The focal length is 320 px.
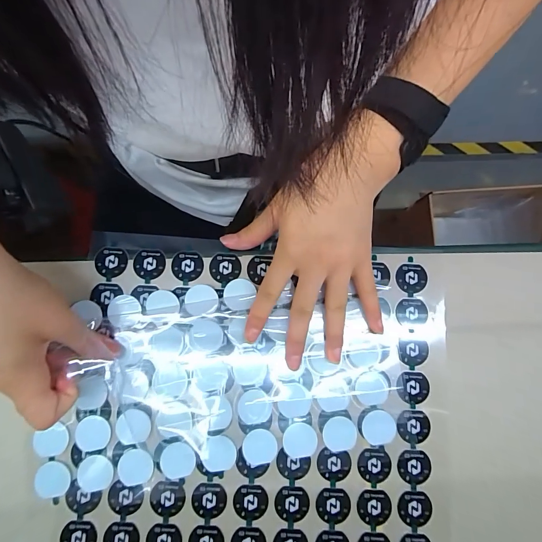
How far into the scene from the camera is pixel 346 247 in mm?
218

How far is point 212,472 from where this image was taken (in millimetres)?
229

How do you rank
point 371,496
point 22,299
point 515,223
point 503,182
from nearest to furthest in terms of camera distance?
point 22,299 < point 371,496 < point 515,223 < point 503,182

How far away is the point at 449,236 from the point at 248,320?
2.768 ft

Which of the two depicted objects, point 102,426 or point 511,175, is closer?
point 102,426

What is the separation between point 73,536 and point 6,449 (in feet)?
1.170

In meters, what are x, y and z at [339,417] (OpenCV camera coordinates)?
(0.050, 0.107, 0.238)

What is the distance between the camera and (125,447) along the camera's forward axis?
0.758 ft

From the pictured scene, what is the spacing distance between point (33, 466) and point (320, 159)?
63.2cm

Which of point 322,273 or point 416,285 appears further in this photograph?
point 416,285

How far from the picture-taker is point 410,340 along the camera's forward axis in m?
0.249

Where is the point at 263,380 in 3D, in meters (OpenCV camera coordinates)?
(-0.006, 0.081, 0.239)

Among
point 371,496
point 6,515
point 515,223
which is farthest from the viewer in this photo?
point 515,223

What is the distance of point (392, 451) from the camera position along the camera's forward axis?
23.5 cm

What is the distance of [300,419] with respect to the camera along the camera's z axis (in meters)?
0.237

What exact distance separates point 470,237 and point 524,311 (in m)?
0.636

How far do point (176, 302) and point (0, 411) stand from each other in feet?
1.399

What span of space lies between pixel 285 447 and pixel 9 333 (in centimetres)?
19.0

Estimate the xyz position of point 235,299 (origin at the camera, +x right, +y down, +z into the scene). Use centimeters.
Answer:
(-2.7, 2.1, 24.7)

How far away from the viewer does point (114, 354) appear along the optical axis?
0.241 metres

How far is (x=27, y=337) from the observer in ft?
0.624

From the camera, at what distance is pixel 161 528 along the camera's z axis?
22.5 cm

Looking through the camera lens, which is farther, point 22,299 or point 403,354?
point 403,354
